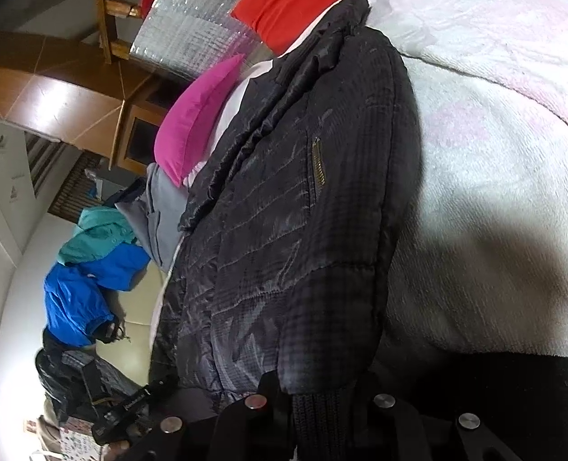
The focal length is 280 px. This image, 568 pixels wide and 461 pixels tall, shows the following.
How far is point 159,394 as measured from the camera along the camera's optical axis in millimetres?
307

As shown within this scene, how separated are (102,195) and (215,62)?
361.6 cm

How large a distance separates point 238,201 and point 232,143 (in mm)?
115

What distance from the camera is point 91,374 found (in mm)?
274

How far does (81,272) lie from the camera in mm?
769

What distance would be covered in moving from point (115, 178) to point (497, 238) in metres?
4.116

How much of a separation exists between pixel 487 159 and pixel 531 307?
0.065 m

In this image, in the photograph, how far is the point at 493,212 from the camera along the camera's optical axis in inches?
3.39

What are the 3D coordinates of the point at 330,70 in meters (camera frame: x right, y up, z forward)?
(0.043, 0.174, 0.259)

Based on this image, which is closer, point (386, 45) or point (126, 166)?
point (386, 45)

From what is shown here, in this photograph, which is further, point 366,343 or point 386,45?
point 386,45

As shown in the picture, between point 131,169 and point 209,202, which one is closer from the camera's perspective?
point 209,202

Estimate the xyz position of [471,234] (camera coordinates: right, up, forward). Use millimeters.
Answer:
(74, 1, 92)

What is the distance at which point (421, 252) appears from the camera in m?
0.109

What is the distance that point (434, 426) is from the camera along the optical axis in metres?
0.060

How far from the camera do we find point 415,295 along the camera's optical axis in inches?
4.15

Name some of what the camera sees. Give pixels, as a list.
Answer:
- jacket (292, 237)

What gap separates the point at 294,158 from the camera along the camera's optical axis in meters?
0.233
